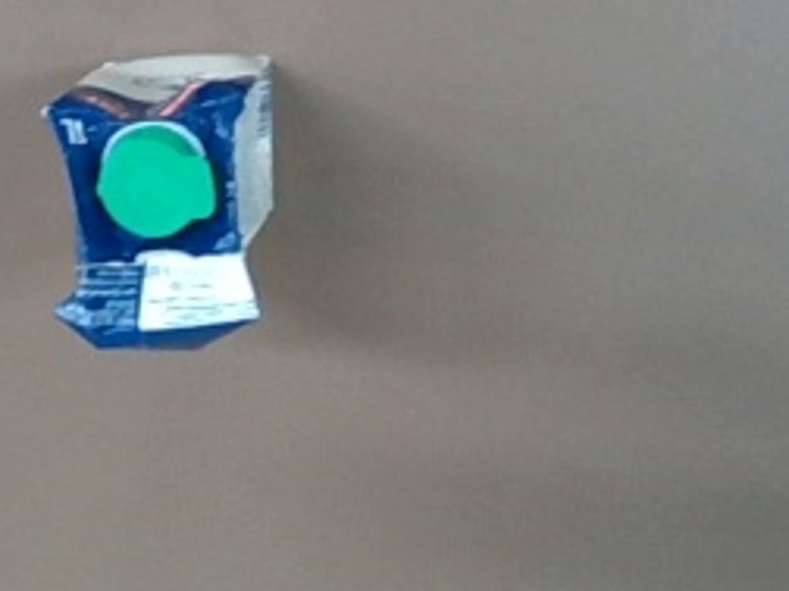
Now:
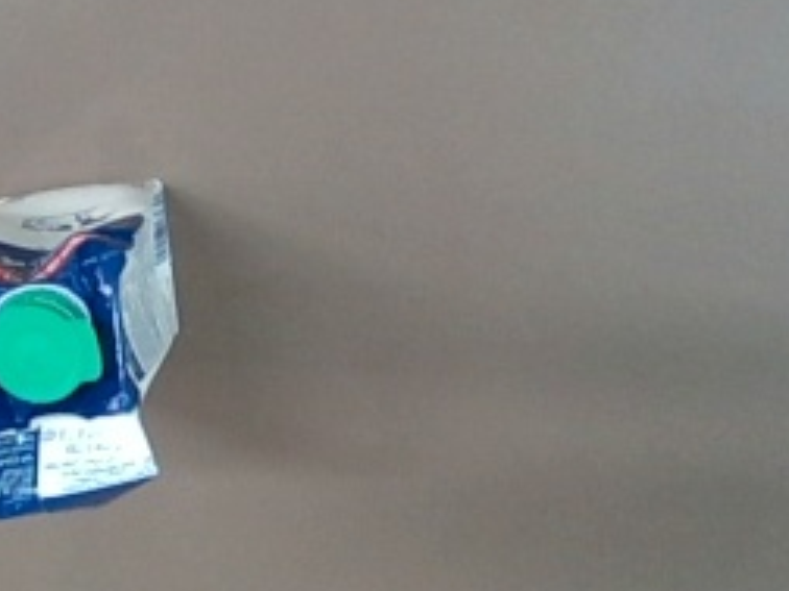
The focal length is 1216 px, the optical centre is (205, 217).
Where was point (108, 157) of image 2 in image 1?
[218, 30]
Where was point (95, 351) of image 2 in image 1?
[209, 189]
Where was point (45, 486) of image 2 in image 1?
[147, 319]
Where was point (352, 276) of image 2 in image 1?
[450, 168]
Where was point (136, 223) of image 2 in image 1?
[248, 83]
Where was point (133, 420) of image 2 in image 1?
[238, 262]
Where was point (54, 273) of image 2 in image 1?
[173, 113]
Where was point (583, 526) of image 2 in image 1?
[657, 439]
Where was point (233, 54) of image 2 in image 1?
out of view
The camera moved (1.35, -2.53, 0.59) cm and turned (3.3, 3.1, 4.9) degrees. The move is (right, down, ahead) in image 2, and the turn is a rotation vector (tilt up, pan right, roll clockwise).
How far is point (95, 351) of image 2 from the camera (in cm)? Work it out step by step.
Same point in image 1: (209, 189)
Lens distortion: small
With the camera's turn undone = (209, 189) rotated by (-3.3, -3.1, -4.9) degrees = (144, 262)
Disparity in y = 262 − 351 = -89 px
Pixels from centre = 262 − 217 = 45 px
Depth = (focal length × move down − pixels from centre × move ahead) / disparity = (1216 × (-2.53) − 45 × 0.59) / (-89) = (-3076.48 − 26.55) / (-89) = -3103.03 / (-89) = 34.9 cm
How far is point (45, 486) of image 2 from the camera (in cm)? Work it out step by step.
Same point in image 1: (147, 319)
Lens distortion: small
With the camera's turn undone = (147, 319) rotated by (-3.3, -3.1, -4.9) degrees = (92, 398)
Disparity in y = 398 − 486 = -88 px
Pixels from centre = 398 − 217 = 181 px
Depth = (focal length × move down − pixels from centre × move ahead) / disparity = (1216 × (-2.53) − 181 × 0.59) / (-88) = (-3076.48 − 106.79) / (-88) = -3183.27 / (-88) = 36.2 cm
